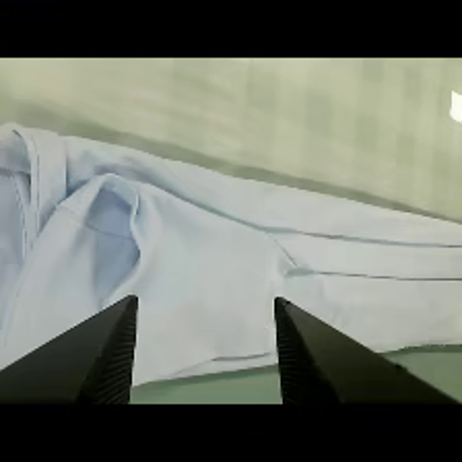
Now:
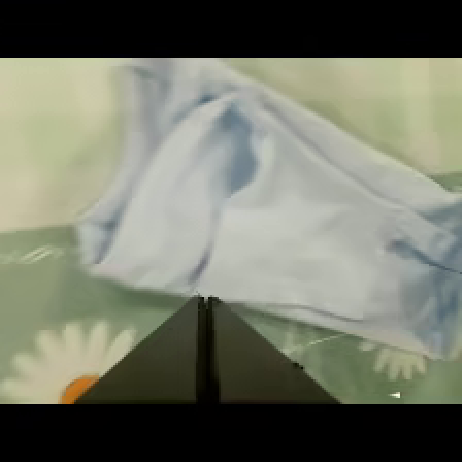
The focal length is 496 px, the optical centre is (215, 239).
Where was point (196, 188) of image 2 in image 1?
[251, 310]
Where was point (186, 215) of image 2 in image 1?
[240, 331]
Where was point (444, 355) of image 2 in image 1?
out of view
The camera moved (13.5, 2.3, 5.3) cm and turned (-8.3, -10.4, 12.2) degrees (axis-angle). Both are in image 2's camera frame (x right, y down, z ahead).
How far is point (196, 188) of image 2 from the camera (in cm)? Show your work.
In image 1: (251, 310)
Lens distortion: small
With the camera's turn undone = (251, 310) rotated by (8.3, 10.4, -12.2) degrees = (349, 220)
Shift in x = 349 - 196 = 153 px
Pixels from centre = 349 - 215 = 134 px
Depth = (focal length * move right - pixels from centre * move ahead) / shift = (496 * 13.5 - 134 * 5.3) / 153 = (6696 - 710.2) / 153 = 5985.8 / 153 = 39.1 cm
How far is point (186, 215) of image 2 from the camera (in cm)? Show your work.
In image 1: (240, 331)
Lens distortion: small
With the camera's turn undone = (240, 331) rotated by (8.3, 10.4, -12.2) degrees = (342, 243)
Shift in x = 342 - 186 = 156 px
Pixels from centre = 342 - 215 = 127 px
Depth = (focal length * move right - pixels from centre * move ahead) / shift = (496 * 13.5 - 127 * 5.3) / 156 = (6696 - 673.1) / 156 = 6022.9 / 156 = 38.6 cm
